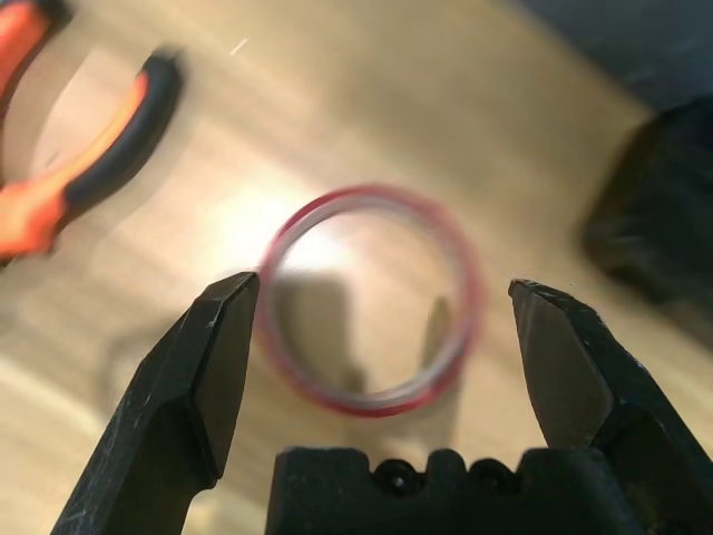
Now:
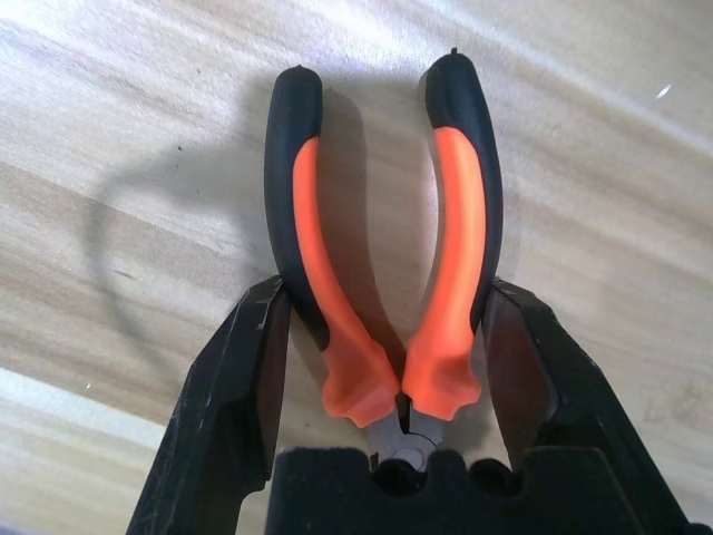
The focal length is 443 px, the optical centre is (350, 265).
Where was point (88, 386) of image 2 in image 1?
out of view
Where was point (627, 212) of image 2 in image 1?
[206, 123]
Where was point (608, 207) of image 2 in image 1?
[193, 117]
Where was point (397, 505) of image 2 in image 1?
on the gripper
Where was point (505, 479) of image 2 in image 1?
on the gripper
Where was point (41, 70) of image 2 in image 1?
out of view
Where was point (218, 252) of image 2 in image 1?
out of view
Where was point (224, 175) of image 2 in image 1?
out of view
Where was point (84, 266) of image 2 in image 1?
out of view
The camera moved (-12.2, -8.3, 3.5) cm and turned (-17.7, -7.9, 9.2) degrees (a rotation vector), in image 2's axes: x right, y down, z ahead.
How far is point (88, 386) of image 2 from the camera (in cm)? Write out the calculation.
In image 1: out of view, so can't triangulate
Depth ~ 12.8 cm
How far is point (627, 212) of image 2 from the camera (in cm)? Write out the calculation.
In image 1: (206, 123)
Lens distortion: small
Without the rotation = (206, 123) rotated by (17.7, 7.9, -9.2) degrees = (220, -15)
Parallax in x = 220 - 627 = -407 px
Pixels from centre = 220 - 350 = -130 px
Depth = (focal length * move right - pixels from centre * move ahead) / parallax = (443 * (-12.2) - (-130) * 3.5) / (-407) = (-5404.6 - (-455)) / (-407) = -4949.6 / (-407) = 12.2 cm
